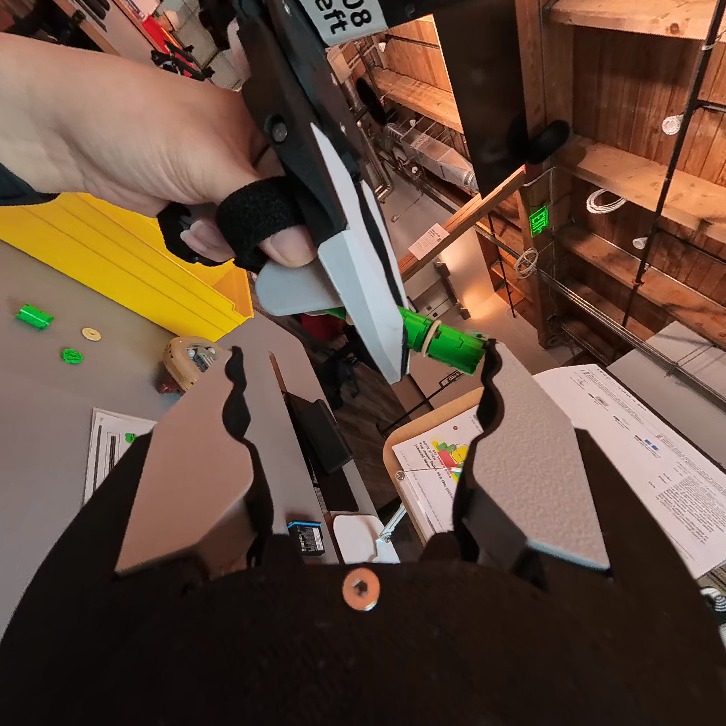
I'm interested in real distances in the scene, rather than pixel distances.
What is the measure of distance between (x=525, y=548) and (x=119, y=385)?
1.362ft

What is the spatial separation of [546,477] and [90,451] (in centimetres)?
35.4

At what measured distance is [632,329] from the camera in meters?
4.511

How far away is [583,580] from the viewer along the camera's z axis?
2.12 inches

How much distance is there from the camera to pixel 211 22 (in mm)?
149

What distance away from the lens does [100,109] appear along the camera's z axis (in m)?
0.125

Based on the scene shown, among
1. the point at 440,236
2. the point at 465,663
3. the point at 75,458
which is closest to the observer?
the point at 465,663

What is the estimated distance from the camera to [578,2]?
7.418 ft

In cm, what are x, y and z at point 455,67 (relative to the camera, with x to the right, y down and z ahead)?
(71.3, -226.6, 246.7)

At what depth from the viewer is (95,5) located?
4.088 ft

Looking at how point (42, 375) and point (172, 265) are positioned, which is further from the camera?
point (172, 265)

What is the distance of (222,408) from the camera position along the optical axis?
0.093 meters

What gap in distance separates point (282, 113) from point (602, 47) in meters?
3.938

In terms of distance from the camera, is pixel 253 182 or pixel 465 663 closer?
pixel 465 663

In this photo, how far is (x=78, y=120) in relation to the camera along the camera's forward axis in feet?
0.416

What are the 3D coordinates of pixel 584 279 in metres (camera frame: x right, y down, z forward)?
(3.450, -1.301, 4.932)

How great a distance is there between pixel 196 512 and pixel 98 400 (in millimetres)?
341

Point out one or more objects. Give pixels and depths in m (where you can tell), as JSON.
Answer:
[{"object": "green disc", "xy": [72, 355], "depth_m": 0.325}, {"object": "tan ring", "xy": [91, 333]}]
